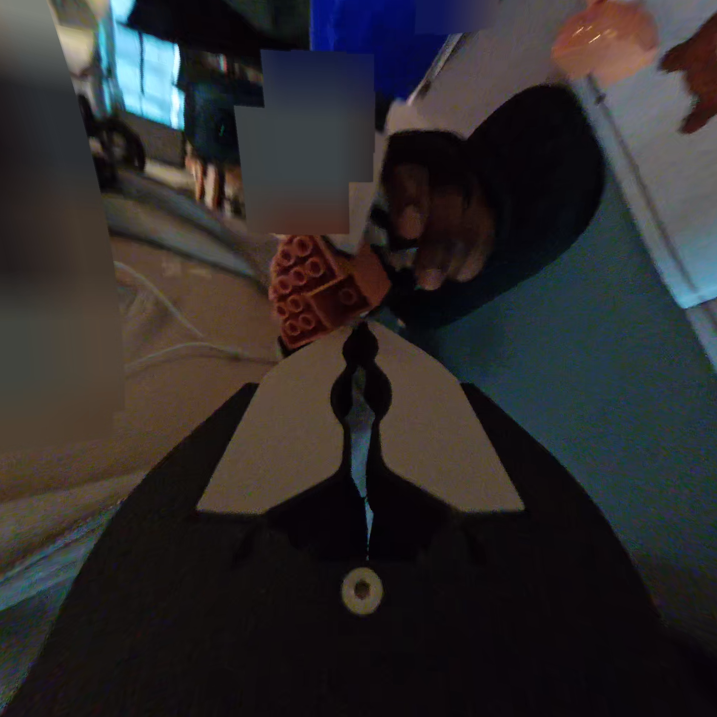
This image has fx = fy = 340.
Could you estimate how far the brick-built pot at <311, 290> is from the camera?
Looks like 118 millimetres.
Give the depth of the spot at pixel <704, 224> relative to the camera.
The spot at pixel <704, 224> sits about 144 millimetres away.
If I drew a straight line from the spot at pixel <127, 501> to the brick-built pot at <311, 290>, how long would it be?
78 millimetres or so.
How much distance separates the camera from the spot at pixel <589, 411>?
Its depth is about 182 millimetres.
Guess how far the spot at pixel <685, 126> is from the lens.
About 156 millimetres from the camera.
which one closer to camera, the spot at pixel <127, 501> or the spot at pixel <274, 339>?
The spot at pixel <127, 501>, by the look of it.
